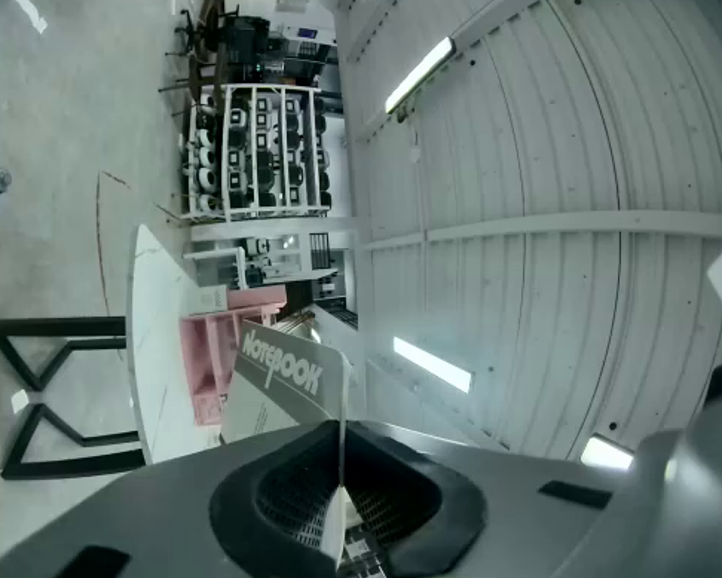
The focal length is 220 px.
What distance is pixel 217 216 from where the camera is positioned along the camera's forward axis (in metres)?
2.676

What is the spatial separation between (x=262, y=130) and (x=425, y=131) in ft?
7.445

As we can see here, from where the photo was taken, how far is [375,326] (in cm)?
414.8

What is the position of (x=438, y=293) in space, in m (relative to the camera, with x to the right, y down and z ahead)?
(0.931, 0.045, 2.634)

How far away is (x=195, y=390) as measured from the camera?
0.516 m

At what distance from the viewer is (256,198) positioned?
9.000 ft

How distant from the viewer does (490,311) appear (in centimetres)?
199.5

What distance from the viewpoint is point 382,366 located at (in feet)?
12.124

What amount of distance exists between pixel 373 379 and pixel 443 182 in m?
3.575

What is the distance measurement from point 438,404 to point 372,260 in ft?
8.380

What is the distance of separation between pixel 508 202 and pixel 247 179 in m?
3.143

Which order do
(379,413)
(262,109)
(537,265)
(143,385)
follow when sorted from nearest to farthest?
1. (143,385)
2. (537,265)
3. (262,109)
4. (379,413)

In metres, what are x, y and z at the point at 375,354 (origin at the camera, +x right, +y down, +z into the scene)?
(0.281, 1.242, 4.155)

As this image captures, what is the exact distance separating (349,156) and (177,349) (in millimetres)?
4162

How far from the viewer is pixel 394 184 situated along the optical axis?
3.185m

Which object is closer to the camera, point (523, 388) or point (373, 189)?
point (523, 388)

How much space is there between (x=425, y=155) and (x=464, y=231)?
4.089ft

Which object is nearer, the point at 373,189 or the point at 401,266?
the point at 401,266

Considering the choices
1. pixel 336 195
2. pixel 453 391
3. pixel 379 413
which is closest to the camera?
pixel 453 391

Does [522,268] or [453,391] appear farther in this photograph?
[453,391]

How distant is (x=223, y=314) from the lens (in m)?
0.601

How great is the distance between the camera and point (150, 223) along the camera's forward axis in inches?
60.92

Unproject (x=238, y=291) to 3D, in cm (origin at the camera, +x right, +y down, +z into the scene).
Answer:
(-40.6, 0.5, 68.2)
